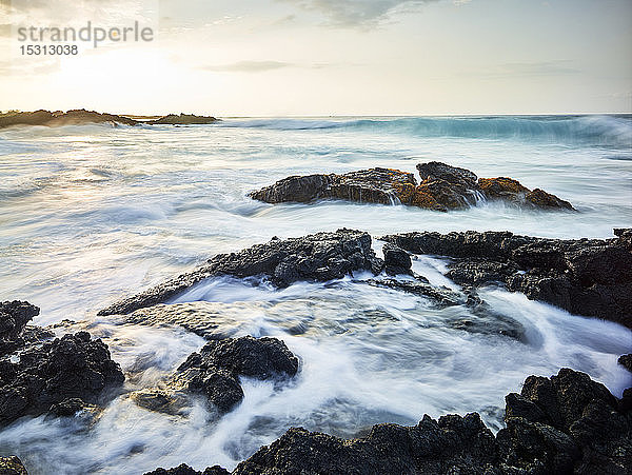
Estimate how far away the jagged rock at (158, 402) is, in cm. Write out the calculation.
Endpoints: (129, 395), (185, 406)
True size ≈ 35.8 cm
Size in the image = √((185 - 129)² + (406 - 395)²) = 57 px
Focal length ≈ 420 px
Distance from the camera = focal length × true size / size in the image = 420 × 35.8 / 57 = 263.8 cm
